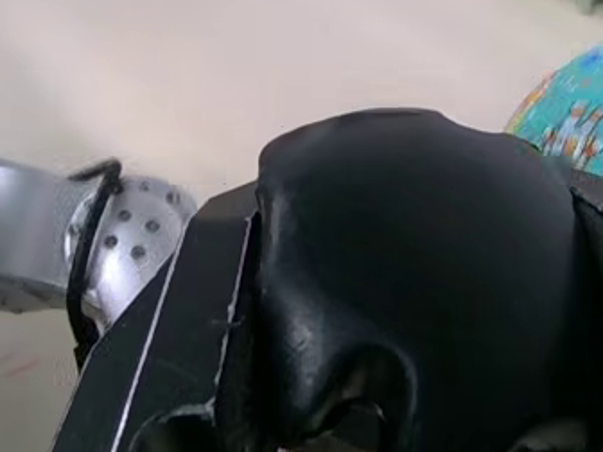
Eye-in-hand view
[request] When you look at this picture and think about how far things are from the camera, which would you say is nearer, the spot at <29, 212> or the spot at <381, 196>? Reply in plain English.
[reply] Measured from the camera, the closer of the spot at <29, 212> and the spot at <381, 196> is the spot at <381, 196>.
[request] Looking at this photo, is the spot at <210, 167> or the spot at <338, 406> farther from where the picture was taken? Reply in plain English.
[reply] Between the spot at <210, 167> and the spot at <338, 406>, the one lying at greater depth is the spot at <210, 167>.
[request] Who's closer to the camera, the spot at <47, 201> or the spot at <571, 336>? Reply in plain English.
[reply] When the spot at <47, 201> and the spot at <571, 336> are compared by distance to the camera, the closer is the spot at <571, 336>.
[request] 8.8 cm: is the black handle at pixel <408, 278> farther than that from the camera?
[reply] no
